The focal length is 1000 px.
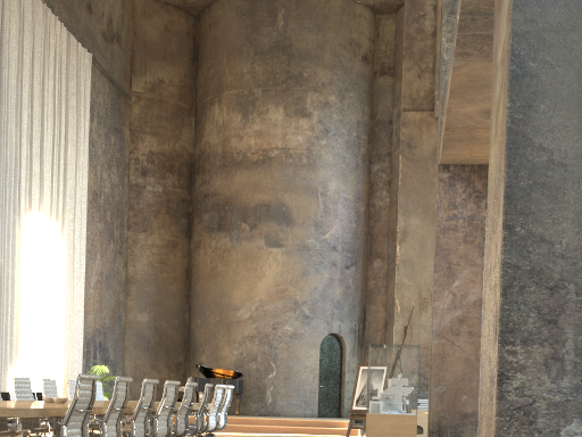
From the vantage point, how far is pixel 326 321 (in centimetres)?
2677

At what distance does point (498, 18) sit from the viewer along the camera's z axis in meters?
6.09

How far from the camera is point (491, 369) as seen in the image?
5327 mm

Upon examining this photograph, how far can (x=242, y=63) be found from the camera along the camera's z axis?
91.5 feet

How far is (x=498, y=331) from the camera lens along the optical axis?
16.5 ft

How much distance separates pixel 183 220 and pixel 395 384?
793 centimetres

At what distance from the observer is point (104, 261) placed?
83.2 ft

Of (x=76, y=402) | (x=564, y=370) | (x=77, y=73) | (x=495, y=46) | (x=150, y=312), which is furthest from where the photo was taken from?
(x=150, y=312)

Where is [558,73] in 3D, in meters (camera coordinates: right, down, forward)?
(1.31, -0.69, 5.22)

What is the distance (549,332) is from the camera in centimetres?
499

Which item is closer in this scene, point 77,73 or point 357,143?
point 77,73

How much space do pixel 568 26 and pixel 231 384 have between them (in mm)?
20467

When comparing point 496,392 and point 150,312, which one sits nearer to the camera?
point 496,392

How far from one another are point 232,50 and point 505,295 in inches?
933

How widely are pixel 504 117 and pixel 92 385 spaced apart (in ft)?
12.7

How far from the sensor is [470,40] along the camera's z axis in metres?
8.71

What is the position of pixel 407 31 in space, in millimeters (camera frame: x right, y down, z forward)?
(2247, -3537, 20705)

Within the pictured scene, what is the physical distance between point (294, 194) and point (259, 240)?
1.53 m

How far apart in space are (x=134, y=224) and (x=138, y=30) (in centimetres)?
525

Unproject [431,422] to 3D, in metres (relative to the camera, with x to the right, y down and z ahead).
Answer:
(1.78, 2.55, 12.45)

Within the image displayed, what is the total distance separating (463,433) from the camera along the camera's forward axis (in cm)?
1238

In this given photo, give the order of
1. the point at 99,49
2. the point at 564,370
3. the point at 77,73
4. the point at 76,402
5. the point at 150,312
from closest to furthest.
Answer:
1. the point at 564,370
2. the point at 76,402
3. the point at 77,73
4. the point at 99,49
5. the point at 150,312

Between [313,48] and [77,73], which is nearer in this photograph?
[77,73]
